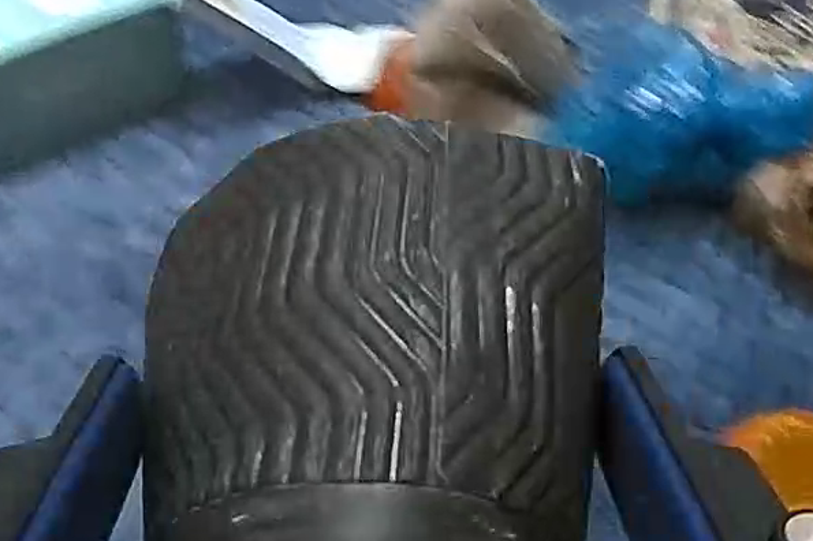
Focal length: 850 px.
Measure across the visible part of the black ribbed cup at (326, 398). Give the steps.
Actual size ≈ 6.1 cm
Endpoints: (143, 392), (595, 407)
Size in the image = √((595 − 143)² + (407 − 392)²) = 452 px
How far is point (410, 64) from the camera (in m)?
0.26
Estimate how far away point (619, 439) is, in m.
0.10
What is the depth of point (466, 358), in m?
0.10
